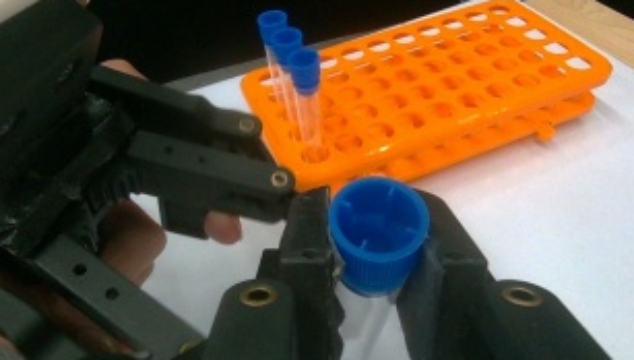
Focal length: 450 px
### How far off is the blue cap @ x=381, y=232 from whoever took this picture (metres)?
About 0.103 m.

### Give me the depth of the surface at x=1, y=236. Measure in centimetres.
About 11.5 cm.

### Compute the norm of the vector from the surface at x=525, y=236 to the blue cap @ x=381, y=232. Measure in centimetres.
About 21.3 cm.

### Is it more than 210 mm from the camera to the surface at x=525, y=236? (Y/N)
Y.

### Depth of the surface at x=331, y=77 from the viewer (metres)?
About 0.335 m.

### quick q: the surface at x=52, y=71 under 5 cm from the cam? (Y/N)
N.

